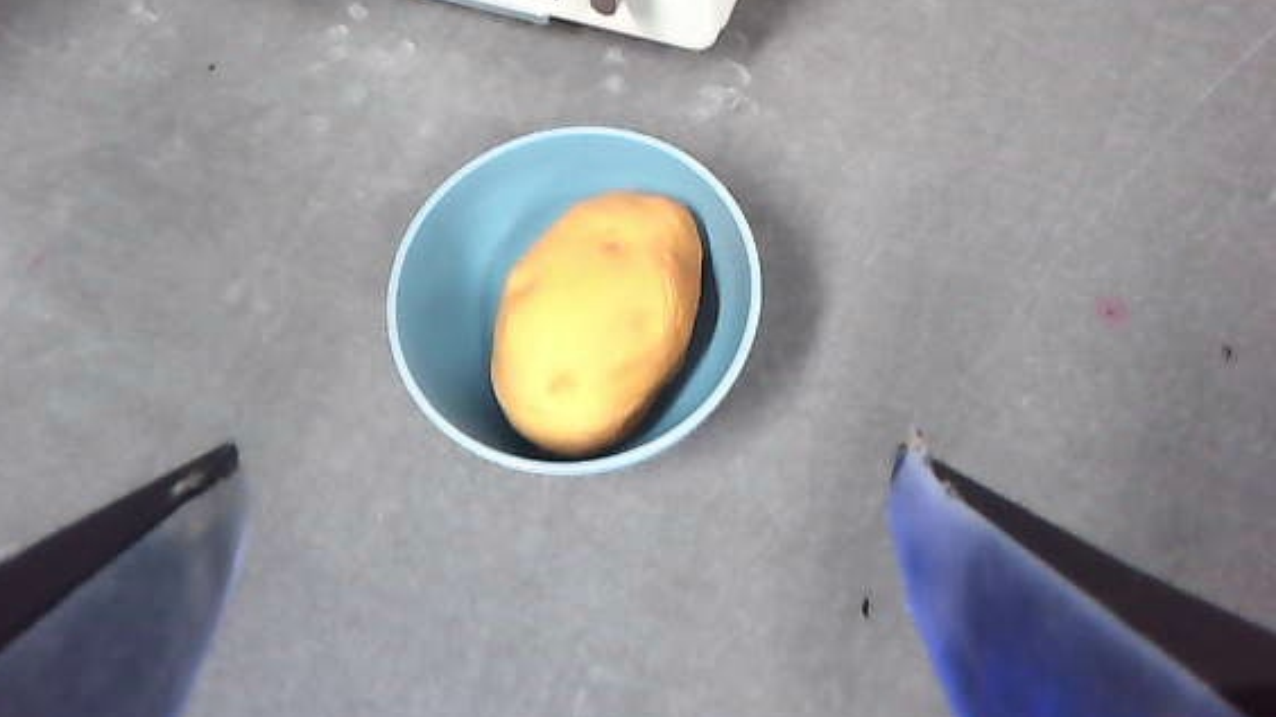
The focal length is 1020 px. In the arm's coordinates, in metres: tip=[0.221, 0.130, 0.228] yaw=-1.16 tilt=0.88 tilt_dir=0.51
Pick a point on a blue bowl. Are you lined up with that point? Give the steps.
Blue bowl: pixel (421, 326)
Going straight down, the gripper lands at: (643, 685)
Error right in the picture ≈ -0.070 m
Error up in the picture ≈ 0.107 m
Picture right, in the arm's axes = (cos(yaw), sin(yaw)) = (cos(-1.16), sin(-1.16)) = (0.399, -0.917)
Picture up, in the arm's axes = (-sin(yaw), cos(yaw)) = (0.917, 0.399)
Move = error right * picture right + error up * picture up = -0.070 * (0.399, -0.917) + 0.107 * (0.917, 0.399) = (0.070, 0.107) m
Target = tip + move = (0.221, 0.130) + (0.070, 0.107) = (0.291, 0.237) m
Length of the move = sqrt(0.070^2 + 0.107^2) = 0.128 m
Lined up (within 0.02 m)? 0.128 >= 0.02, so no
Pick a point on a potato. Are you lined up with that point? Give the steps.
Potato: pixel (596, 317)
Going straight down, the gripper lands at: (643, 685)
Error right in the picture ≈ -0.010 m
Error up in the picture ≈ 0.100 m
Picture right, in the arm's axes = (cos(yaw), sin(yaw)) = (cos(-1.16), sin(-1.16)) = (0.399, -0.917)
Picture up, in the arm's axes = (-sin(yaw), cos(yaw)) = (0.917, 0.399)
Move = error right * picture right + error up * picture up = -0.010 * (0.399, -0.917) + 0.100 * (0.917, 0.399) = (0.088, 0.049) m
Target = tip + move = (0.221, 0.130) + (0.088, 0.049) = (0.309, 0.179) m
Length of the move = sqrt(0.088^2 + 0.049^2) = 0.101 m
Lined up (within 0.02 m)? 0.101 >= 0.02, so no
